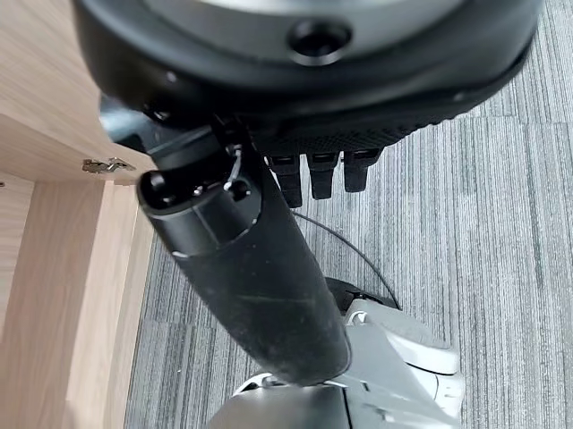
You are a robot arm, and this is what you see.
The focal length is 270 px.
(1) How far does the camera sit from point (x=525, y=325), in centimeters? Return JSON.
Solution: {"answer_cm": 49.5}
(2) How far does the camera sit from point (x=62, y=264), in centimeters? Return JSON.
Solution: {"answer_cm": 63.7}
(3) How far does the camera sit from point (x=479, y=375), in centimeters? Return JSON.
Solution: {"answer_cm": 49.4}
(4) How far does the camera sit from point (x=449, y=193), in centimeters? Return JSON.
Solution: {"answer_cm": 56.7}
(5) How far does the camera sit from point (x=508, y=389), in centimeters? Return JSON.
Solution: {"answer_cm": 48.0}
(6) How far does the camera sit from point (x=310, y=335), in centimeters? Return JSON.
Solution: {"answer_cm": 9.0}
